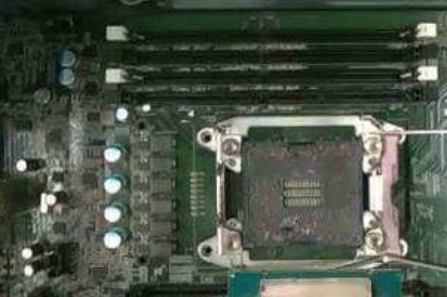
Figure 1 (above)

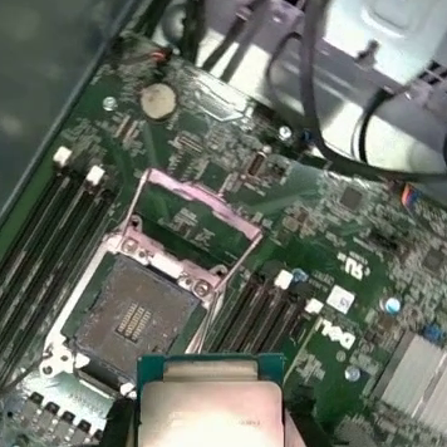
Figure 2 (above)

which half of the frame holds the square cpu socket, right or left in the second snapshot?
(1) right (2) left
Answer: (2) left
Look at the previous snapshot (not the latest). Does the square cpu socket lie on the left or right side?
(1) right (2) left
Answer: (1) right
